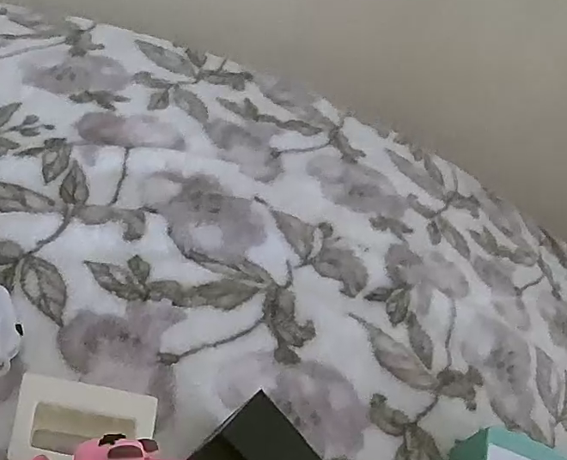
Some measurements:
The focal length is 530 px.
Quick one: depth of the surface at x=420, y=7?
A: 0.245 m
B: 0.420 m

B

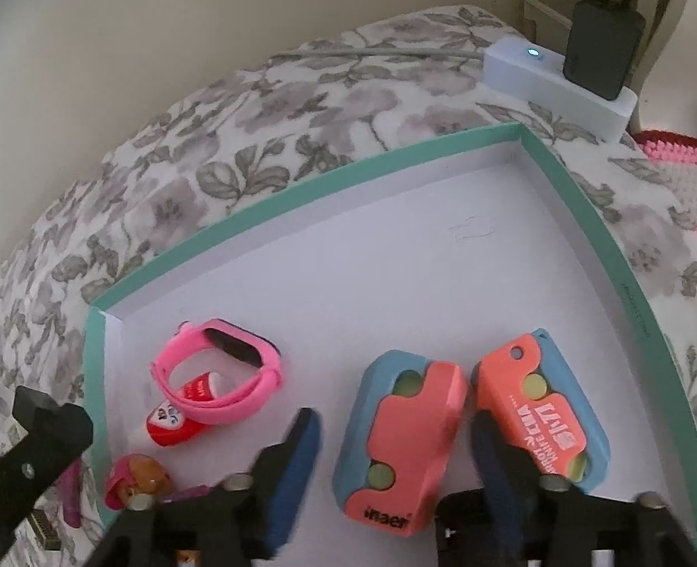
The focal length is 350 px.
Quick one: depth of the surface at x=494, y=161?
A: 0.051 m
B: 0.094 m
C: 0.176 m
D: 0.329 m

C

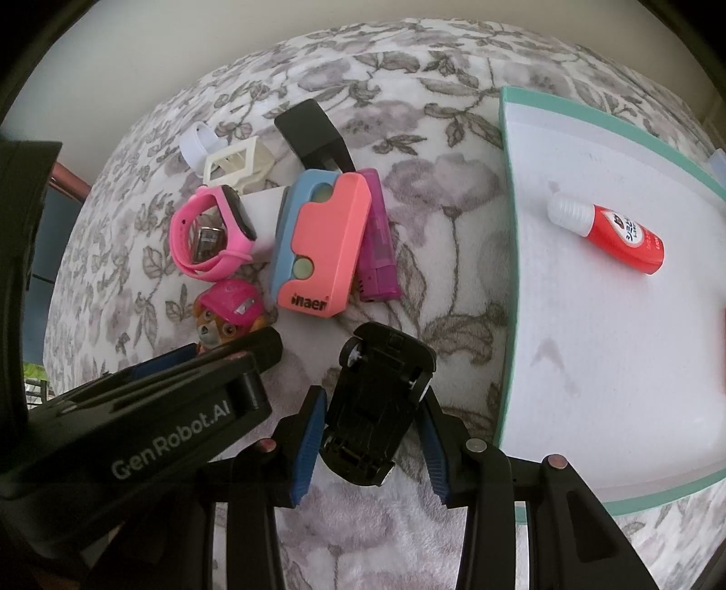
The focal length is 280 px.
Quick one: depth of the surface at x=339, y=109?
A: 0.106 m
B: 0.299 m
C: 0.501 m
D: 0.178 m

D

